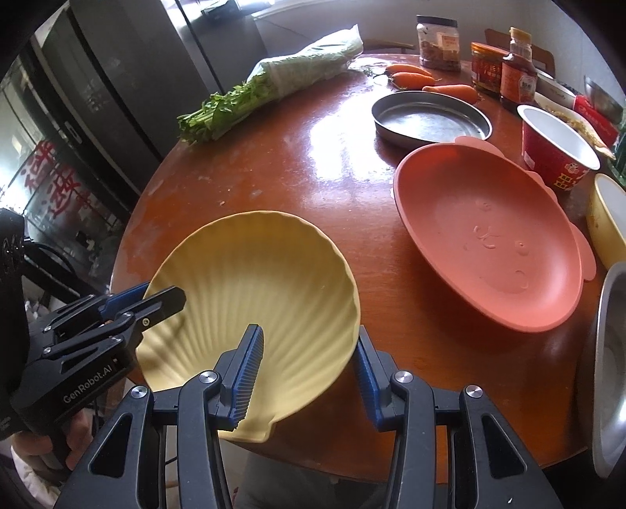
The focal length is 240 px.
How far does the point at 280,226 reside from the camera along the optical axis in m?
0.156

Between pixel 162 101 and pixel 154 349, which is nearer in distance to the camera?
pixel 154 349

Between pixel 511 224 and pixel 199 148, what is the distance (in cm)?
41.1

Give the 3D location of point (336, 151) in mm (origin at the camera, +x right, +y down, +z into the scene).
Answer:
(28, -118, 224)

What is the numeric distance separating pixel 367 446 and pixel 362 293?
0.297 ft

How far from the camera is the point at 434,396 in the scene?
0.232 feet

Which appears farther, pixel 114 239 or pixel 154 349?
pixel 114 239

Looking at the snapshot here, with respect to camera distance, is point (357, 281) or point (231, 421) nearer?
point (231, 421)

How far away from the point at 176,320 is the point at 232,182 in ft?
0.521

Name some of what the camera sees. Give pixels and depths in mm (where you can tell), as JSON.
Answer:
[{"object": "yellow bowl", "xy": [610, 219]}, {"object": "round steel pan", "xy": [430, 114], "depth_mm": 229}, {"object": "red paper bowl", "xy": [556, 145]}, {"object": "steel bowl", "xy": [610, 372]}, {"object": "salmon-orange plate", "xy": [489, 235], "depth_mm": 135}, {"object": "yellow shell-shaped plate", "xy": [254, 298], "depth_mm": 158}]

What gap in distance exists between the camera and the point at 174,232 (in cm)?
22.6

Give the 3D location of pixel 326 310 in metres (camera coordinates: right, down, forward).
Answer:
(0.010, 0.023, 0.132)

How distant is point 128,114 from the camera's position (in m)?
0.713

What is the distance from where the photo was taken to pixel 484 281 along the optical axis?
0.398ft

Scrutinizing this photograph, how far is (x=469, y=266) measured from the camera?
0.129 m

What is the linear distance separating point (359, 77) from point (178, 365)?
51.3cm

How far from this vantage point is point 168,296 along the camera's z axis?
145 mm

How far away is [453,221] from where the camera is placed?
0.148m
